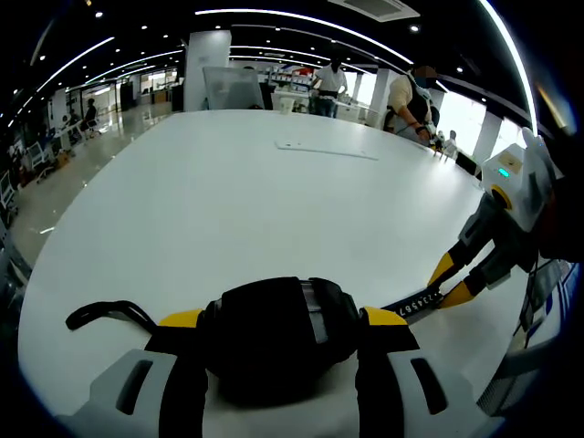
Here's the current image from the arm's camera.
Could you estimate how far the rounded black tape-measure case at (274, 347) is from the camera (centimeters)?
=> 6.2 cm
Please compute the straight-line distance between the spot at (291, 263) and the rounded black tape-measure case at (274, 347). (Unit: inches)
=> 5.3 in
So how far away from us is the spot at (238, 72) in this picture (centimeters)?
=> 89.9 cm
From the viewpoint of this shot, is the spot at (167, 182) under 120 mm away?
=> no
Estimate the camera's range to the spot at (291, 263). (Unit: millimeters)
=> 197 mm
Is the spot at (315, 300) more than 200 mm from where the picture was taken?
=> no
